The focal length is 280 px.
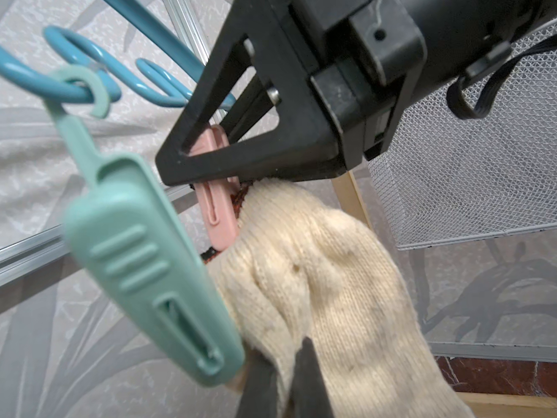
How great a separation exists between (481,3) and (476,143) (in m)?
0.349

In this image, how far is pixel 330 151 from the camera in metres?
0.101

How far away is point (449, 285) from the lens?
47.9 cm

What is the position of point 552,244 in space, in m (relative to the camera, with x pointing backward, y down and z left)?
(-0.383, 0.045, -0.379)

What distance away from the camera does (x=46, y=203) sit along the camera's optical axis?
13.19 inches

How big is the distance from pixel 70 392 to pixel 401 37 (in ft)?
1.393

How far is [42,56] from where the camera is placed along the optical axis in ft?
1.166

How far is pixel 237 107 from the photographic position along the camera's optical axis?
0.149 m

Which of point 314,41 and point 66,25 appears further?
point 66,25

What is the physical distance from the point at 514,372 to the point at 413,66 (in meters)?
0.473

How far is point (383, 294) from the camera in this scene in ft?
0.322

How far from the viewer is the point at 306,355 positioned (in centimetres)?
8.5

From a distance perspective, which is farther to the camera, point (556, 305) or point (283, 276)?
point (556, 305)

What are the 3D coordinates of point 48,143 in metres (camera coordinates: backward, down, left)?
(-0.346, -0.075, 0.276)

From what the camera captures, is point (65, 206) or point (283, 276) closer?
point (283, 276)

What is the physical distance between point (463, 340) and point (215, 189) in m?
0.560

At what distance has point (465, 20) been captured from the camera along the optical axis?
0.093m
